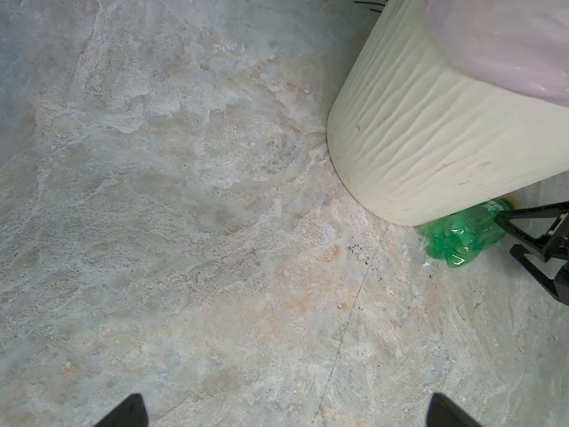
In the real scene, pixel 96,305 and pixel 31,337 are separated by 5.0 cm, point to point.
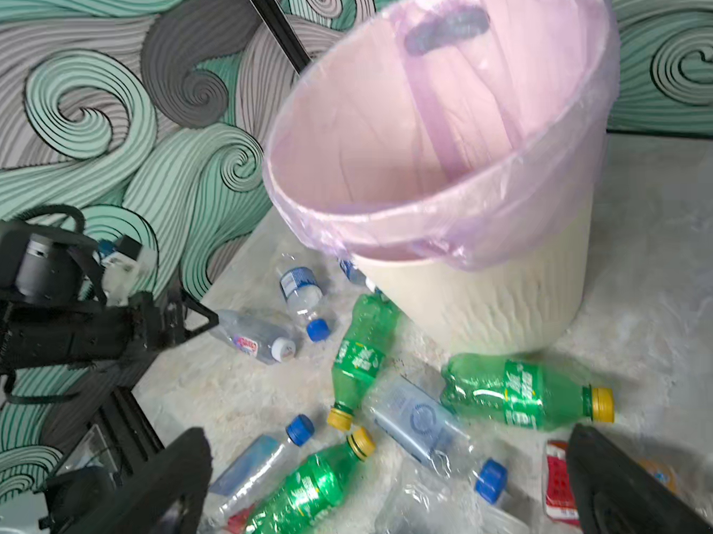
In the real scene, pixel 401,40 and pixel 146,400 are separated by 69.9 cm, point to point.
